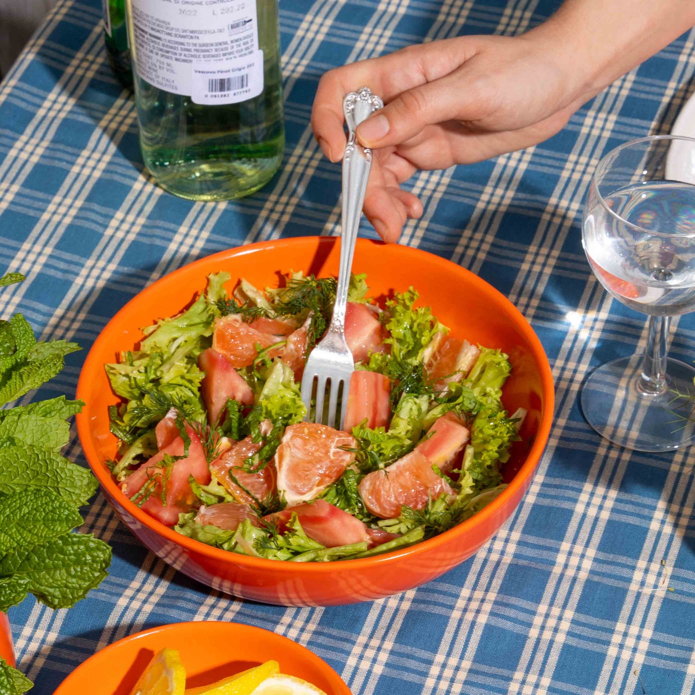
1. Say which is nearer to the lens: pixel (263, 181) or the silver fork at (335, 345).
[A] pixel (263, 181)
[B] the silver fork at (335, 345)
B
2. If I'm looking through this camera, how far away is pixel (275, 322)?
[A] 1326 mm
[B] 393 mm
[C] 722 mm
C
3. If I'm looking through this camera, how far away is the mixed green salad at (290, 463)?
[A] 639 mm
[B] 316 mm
A
